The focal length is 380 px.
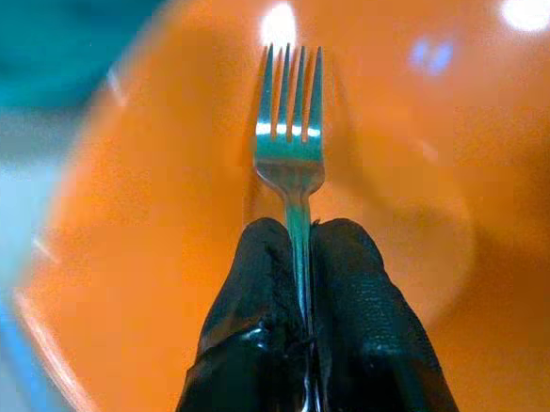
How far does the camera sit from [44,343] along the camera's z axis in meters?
0.101

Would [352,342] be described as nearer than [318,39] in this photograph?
Yes

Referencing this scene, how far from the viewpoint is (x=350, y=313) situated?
6.3cm

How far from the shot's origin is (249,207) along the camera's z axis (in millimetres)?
145

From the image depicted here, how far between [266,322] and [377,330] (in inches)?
0.68

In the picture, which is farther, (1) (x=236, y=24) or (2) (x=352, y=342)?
(1) (x=236, y=24)

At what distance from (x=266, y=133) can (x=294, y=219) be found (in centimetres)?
4.5

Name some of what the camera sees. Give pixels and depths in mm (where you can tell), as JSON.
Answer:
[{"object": "orange bowl", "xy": [159, 268]}, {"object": "fork", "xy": [289, 150], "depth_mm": 140}]

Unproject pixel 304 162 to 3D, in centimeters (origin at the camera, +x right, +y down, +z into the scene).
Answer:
(1.1, -1.6, 13.8)

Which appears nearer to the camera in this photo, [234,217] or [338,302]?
[338,302]

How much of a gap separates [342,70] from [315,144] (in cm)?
2.9

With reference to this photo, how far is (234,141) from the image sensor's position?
0.463 feet

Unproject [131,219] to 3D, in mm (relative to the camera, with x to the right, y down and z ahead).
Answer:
(-47, 4, 124)

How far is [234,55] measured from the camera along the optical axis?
134 mm

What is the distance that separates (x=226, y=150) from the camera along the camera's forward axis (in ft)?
0.462

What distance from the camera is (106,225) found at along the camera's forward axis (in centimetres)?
12.1

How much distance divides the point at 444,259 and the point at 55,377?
13.2 centimetres

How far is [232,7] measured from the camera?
12.9cm
